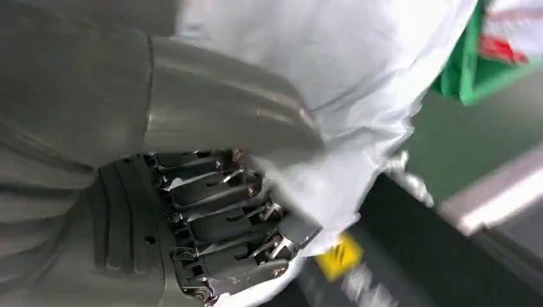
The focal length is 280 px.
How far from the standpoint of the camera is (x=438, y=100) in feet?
1.458

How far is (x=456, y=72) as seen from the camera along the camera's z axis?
0.988 ft

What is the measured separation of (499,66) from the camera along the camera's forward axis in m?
0.323

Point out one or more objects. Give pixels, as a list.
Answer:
- pale parcel [332,96]
